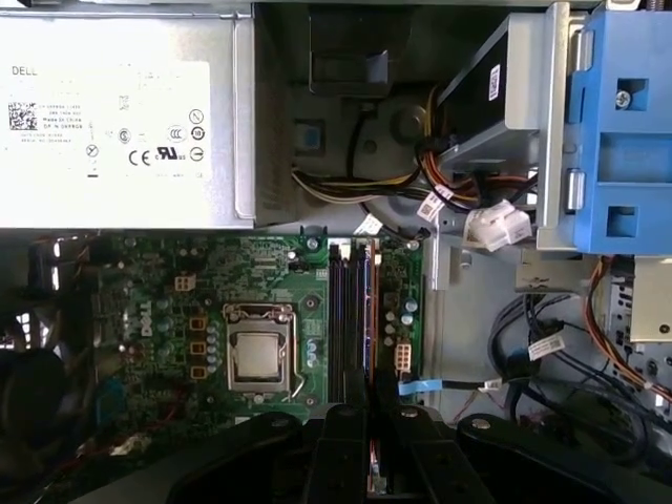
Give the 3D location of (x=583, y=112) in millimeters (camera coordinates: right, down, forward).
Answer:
(89, -52, 149)

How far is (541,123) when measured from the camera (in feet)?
0.49

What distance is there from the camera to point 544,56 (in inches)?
5.77

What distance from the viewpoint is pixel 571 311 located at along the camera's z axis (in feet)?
1.05

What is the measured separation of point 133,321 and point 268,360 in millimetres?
104

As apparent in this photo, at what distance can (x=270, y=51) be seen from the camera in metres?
0.18

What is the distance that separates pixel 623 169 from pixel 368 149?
179mm

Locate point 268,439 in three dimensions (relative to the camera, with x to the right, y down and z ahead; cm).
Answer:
(-1.6, 4.4, 9.9)

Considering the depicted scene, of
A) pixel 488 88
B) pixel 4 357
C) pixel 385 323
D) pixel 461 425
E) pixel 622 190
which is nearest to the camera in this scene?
pixel 461 425

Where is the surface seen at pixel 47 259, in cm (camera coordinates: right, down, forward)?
(-18.0, 0.2, 25.6)

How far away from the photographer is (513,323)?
12.47 inches

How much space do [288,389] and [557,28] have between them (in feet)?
0.88

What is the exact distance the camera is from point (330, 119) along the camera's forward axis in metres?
0.30

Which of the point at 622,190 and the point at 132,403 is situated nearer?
the point at 622,190

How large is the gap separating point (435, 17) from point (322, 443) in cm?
15.1

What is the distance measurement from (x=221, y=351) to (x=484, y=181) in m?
0.22

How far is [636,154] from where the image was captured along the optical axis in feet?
0.48

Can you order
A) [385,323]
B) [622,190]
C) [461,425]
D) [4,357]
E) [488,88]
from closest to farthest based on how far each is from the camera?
1. [461,425]
2. [622,190]
3. [488,88]
4. [4,357]
5. [385,323]

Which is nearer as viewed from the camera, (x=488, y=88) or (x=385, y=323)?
(x=488, y=88)

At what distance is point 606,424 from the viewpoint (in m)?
0.30

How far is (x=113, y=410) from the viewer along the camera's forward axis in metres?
0.31

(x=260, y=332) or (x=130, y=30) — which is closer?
(x=130, y=30)

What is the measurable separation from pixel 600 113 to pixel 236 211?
0.433 ft
